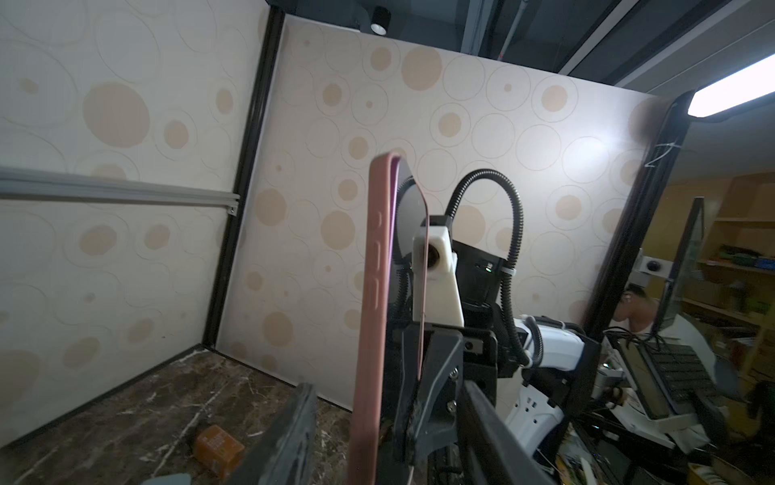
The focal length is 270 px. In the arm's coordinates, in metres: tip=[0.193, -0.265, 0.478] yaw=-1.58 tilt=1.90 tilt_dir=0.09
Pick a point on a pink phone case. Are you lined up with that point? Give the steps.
Pink phone case: at (373, 293)
Spot straight below the gripper: (372, 431)
Error right in the picture ≈ -0.011 m
Error up in the picture ≈ 0.017 m
Picture right, in the arm's axes = (cos(yaw), sin(yaw)) = (cos(-1.58), sin(-1.58)) = (-0.009, -1.000)
Picture up, in the arm's axes = (-sin(yaw), cos(yaw)) = (1.000, -0.009)
Move = error right × picture right + error up × picture up = -0.011 × (-0.009, -1.000) + 0.017 × (1.000, -0.009) = (0.017, 0.011) m
Target = tip + move = (0.193, -0.265) + (0.017, 0.011) = (0.210, -0.254) m
Distance to move = √(0.017² + 0.011²) = 0.02025 m
Lined up (within 0.02 m)? 0.02025 ≥ 0.02, so no
